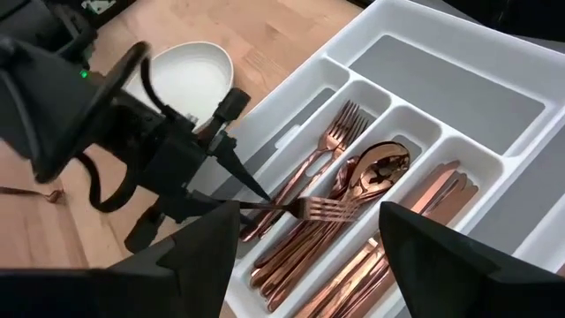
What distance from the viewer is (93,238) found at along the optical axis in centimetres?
38.2

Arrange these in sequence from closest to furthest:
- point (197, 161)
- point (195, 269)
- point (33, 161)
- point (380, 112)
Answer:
point (195, 269) → point (33, 161) → point (197, 161) → point (380, 112)

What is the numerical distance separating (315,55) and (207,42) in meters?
0.203

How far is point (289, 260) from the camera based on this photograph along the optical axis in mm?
285

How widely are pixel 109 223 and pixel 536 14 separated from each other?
5.197ft

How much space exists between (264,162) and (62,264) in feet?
0.999

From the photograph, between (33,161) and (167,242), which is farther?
(33,161)

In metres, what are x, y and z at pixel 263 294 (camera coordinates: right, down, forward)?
(-0.020, 0.132, 0.280)

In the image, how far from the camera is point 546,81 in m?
0.282

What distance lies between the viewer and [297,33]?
0.453 m

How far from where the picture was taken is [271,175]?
0.332 metres

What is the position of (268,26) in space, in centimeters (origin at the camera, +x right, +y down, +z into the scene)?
(-2.6, -22.6, 47.7)

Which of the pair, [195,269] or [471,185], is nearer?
[195,269]

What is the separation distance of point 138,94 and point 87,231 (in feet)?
0.720

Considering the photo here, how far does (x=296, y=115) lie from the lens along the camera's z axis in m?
0.378

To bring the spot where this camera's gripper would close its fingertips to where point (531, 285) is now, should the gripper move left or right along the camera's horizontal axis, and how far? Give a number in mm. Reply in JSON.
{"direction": "right", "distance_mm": 32}

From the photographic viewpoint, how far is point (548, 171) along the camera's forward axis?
269mm

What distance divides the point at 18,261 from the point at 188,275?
50.1 cm

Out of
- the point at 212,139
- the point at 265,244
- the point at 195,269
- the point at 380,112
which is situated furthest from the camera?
the point at 380,112

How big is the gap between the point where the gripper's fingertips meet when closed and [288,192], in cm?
21.9

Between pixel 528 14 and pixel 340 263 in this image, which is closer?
pixel 340 263

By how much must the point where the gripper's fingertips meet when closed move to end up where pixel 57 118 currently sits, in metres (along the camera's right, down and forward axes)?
(-0.151, -0.045, 0.066)

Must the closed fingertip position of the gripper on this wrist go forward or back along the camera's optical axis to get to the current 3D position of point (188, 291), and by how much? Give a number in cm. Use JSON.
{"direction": "back", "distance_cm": 4.7}

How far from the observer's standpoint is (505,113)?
0.970 feet

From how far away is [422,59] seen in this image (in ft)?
1.187

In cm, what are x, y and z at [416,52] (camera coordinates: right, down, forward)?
(17.3, -14.2, 37.1)

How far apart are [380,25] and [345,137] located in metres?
0.183
